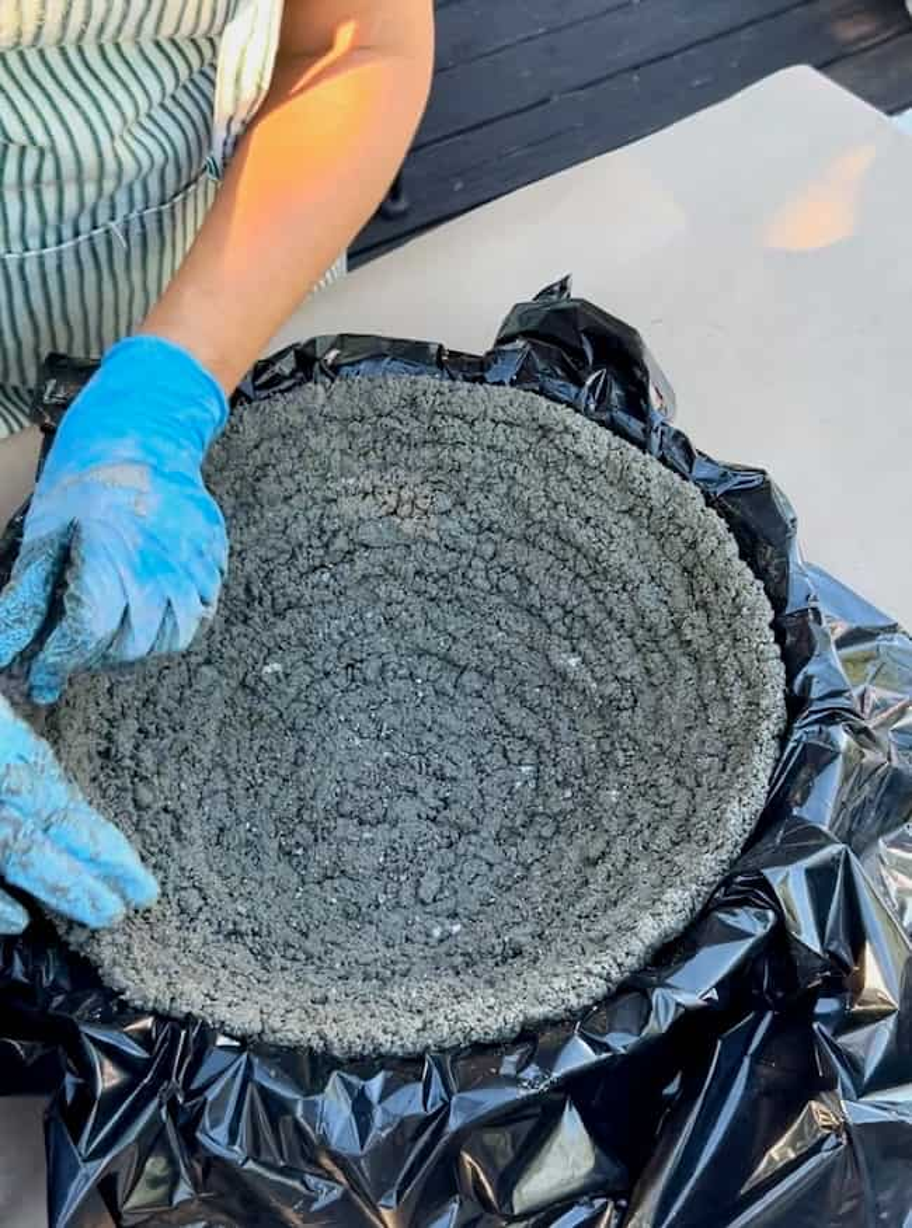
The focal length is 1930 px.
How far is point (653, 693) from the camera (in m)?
1.11
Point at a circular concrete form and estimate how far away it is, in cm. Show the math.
Pixel: (431, 727)
Edges: (156, 1008), (672, 475)
Apparent span = √((672 − 156)² + (1008 − 475)²) = 742 px
Real span ≈ 43.0 cm
Distance = focal length × real span / apparent span = 1930 × 43.0 / 742 = 111.8 cm
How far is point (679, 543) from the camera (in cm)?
109.3
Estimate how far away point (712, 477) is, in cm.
112.1
